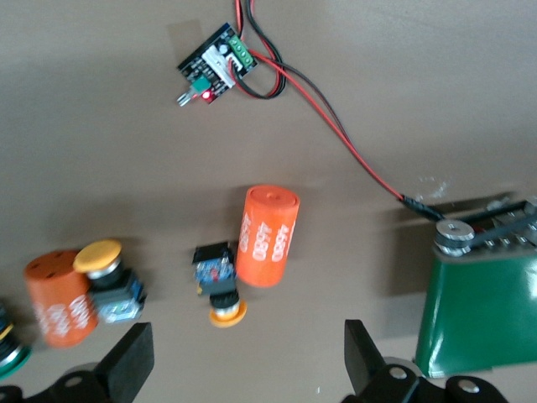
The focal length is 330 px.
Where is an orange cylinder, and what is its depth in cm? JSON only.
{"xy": [267, 236], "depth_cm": 26.8}
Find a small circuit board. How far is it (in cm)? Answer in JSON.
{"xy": [214, 66], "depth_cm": 23.7}
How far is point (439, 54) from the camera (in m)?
0.259
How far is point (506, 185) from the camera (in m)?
0.321
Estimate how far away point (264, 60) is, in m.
0.242
